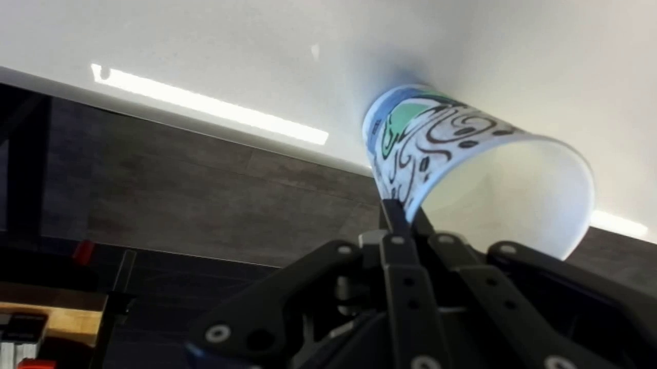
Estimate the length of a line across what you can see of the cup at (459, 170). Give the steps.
True size: about 12.7 cm
Edge pixels: (362, 130), (588, 224)
Apparent size = sqrt((588 - 362)^2 + (224 - 130)^2) = 245 px
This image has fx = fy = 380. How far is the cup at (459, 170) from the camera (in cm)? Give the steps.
Distance = focal length * true size / apparent size = 380 * 12.7 / 245 = 19.7 cm
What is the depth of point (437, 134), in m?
0.159
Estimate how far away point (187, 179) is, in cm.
128.0
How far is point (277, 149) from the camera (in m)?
0.256
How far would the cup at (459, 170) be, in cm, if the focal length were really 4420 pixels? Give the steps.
Distance = focal length * true size / apparent size = 4420 * 12.7 / 245 = 229.1 cm
